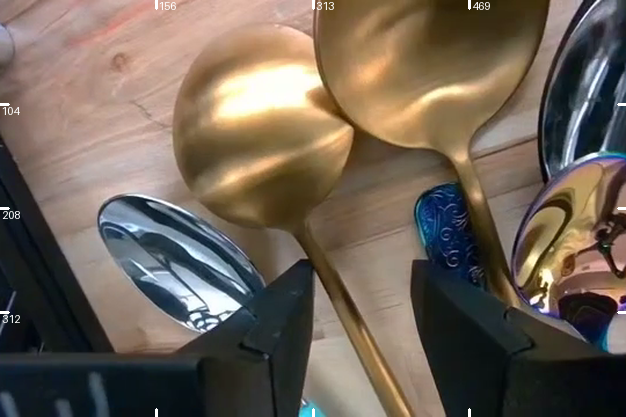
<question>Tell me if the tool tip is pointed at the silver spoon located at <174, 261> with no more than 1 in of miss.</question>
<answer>no</answer>
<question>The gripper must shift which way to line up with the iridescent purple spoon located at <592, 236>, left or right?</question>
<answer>right</answer>
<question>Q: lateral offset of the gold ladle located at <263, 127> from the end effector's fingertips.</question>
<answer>left: 1 in</answer>
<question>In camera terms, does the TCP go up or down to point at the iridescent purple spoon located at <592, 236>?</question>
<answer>up</answer>
